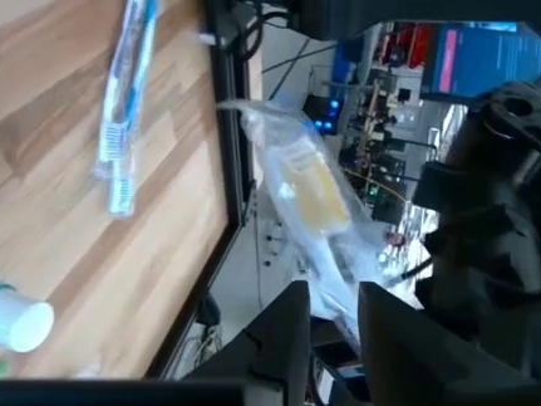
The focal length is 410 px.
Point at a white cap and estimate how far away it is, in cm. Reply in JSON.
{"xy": [11, 322], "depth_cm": 16.6}
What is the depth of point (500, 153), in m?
0.27
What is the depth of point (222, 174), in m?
0.61
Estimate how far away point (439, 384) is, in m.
0.06
